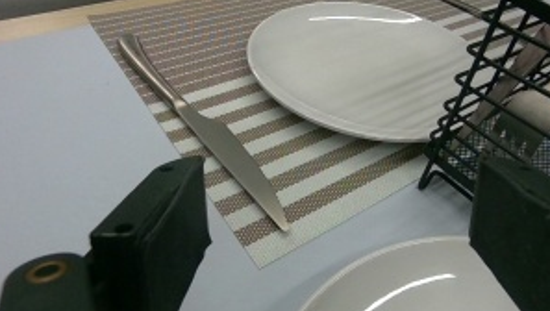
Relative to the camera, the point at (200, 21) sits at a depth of 38.8 cm.
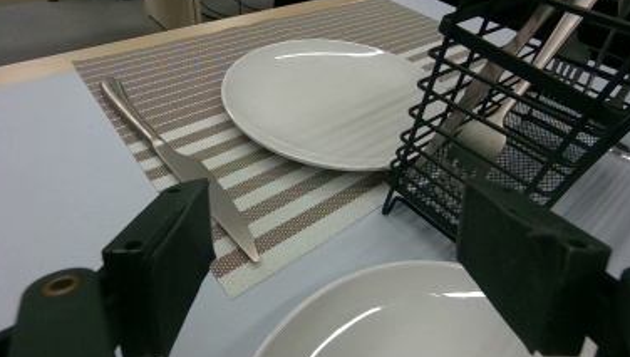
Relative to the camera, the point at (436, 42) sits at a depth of 46.1 cm.
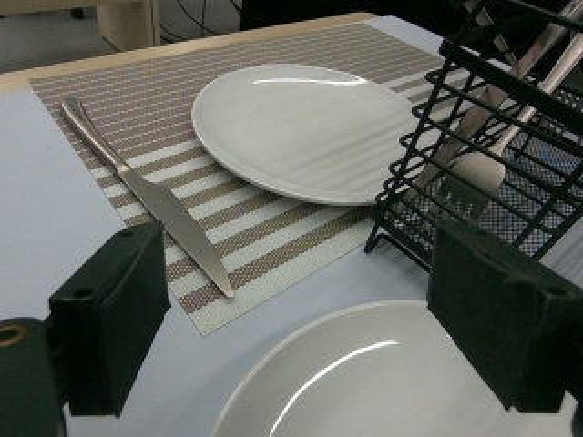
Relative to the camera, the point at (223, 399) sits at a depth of 17.3 cm.
